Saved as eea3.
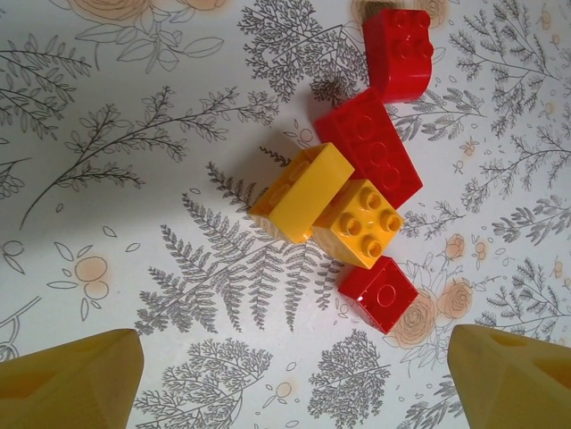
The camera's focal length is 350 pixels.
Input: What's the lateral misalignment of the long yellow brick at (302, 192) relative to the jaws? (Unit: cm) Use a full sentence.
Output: The TCP must translate sideways to align with the long yellow brick at (302, 192), by 0.4 cm to the right.
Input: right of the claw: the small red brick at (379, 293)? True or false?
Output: true
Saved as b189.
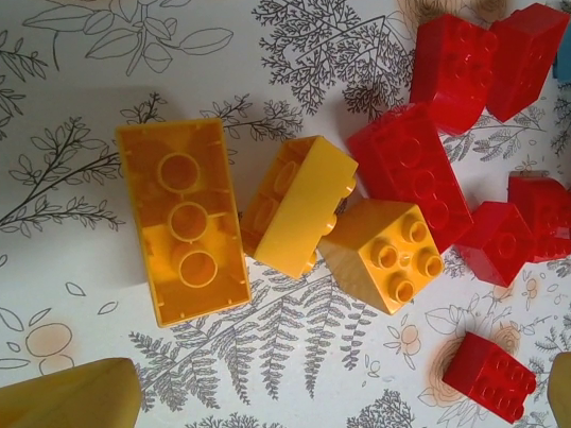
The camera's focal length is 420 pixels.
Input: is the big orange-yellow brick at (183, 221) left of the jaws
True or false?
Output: true
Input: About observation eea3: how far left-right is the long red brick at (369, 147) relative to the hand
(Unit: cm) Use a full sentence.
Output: The lateral shift required before the jaws line up with the long red brick at (369, 147) is 4.1 cm to the right.
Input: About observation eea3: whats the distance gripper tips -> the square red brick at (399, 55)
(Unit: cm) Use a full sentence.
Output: The gap between the jaw tips and the square red brick at (399, 55) is about 16.8 cm.
